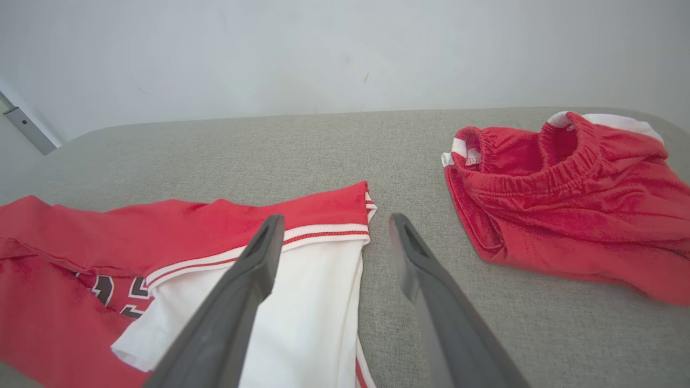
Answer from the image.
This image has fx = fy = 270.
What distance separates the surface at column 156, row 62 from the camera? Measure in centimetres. 57.5
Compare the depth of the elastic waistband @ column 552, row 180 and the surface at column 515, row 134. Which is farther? surface at column 515, row 134
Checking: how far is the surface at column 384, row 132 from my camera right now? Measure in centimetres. 33.2
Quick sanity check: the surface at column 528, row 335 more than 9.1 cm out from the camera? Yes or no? Yes.
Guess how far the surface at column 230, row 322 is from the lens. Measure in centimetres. 6.4
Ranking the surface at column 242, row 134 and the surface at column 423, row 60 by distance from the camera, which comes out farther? surface at column 423, row 60
